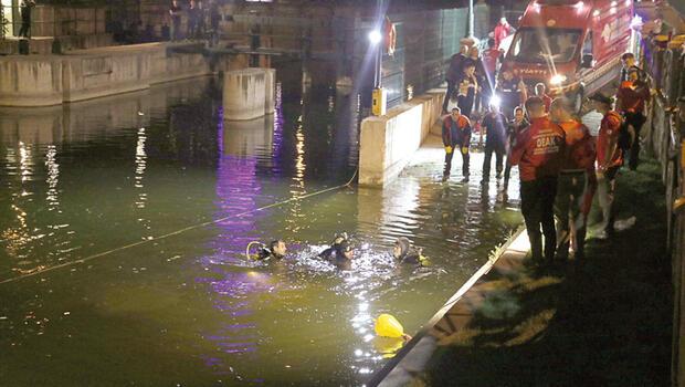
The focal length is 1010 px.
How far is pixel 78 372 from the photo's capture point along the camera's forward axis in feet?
29.8

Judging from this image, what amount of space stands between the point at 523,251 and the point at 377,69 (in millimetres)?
8554

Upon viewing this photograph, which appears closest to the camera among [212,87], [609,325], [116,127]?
[609,325]

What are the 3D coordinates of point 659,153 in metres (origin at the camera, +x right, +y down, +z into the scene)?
(6.07, -0.77, 19.30)

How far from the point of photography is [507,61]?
24750mm

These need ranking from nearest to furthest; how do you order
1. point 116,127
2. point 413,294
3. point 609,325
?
point 609,325 < point 413,294 < point 116,127

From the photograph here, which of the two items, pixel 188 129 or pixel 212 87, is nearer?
pixel 188 129

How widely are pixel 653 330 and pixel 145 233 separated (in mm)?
7861

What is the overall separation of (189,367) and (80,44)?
3209 centimetres

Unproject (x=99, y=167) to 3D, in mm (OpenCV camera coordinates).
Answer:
(-4740, -507, 19672)

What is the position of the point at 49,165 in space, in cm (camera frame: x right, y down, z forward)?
(-575, -55, 1972)

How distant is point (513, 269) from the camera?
1105cm

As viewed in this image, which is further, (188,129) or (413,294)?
(188,129)

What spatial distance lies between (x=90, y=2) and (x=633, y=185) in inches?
1247

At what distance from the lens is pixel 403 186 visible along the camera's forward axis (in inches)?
726

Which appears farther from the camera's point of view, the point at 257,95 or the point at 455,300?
the point at 257,95

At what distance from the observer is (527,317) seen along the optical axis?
9.38m

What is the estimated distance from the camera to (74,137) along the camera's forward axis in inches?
920

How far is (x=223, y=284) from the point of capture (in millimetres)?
11930

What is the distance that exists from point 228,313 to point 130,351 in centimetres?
149

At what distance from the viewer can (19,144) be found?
21969 mm

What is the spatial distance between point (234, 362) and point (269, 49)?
27628mm

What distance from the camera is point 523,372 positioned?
26.2 feet
